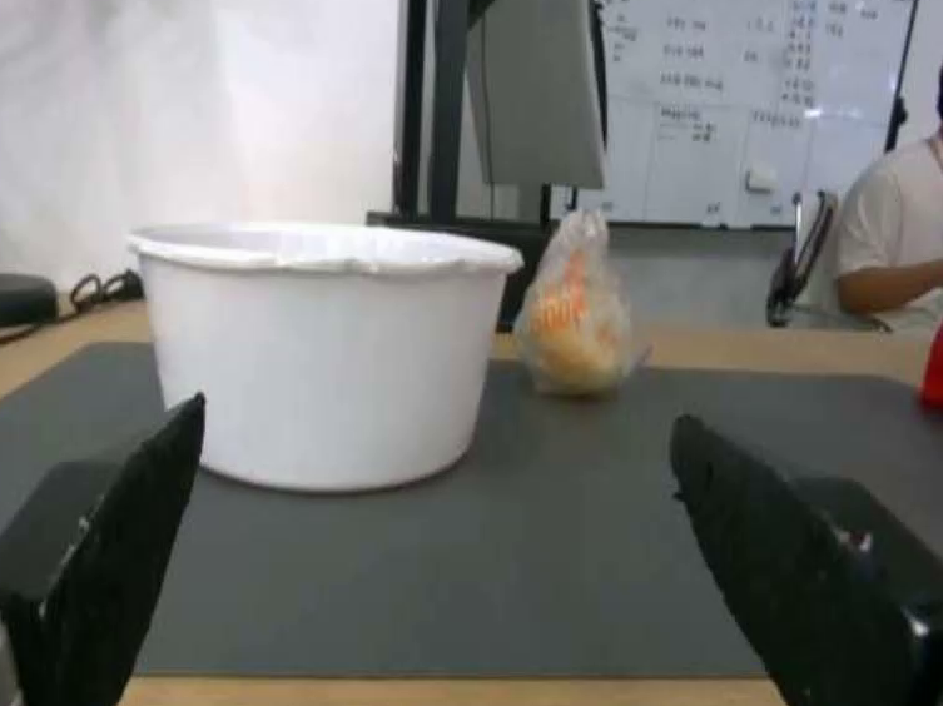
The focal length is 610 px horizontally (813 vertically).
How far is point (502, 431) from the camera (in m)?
0.405
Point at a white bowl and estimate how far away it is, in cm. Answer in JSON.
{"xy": [333, 342], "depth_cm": 27.4}
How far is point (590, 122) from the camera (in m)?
1.690
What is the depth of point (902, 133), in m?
2.839
